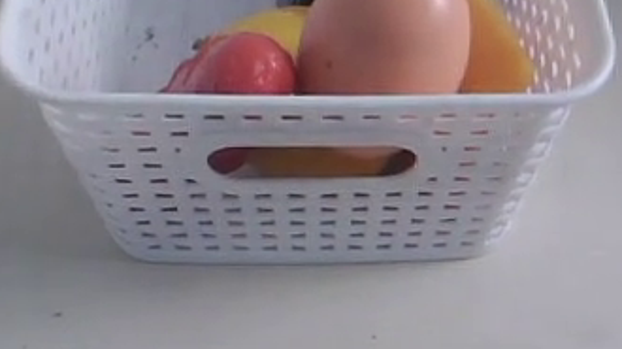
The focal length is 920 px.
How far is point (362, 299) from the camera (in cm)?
28.7
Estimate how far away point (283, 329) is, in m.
0.28
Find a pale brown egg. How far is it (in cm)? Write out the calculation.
Pixel: (389, 19)
Edges: (306, 20), (470, 20)
Size in the image = 470 - 306 = 164 px
Real size ≈ 4.1 cm
Distance = focal length · real size / size in the image = 920 · 4.1 / 164 = 23.0 cm
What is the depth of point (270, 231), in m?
0.27
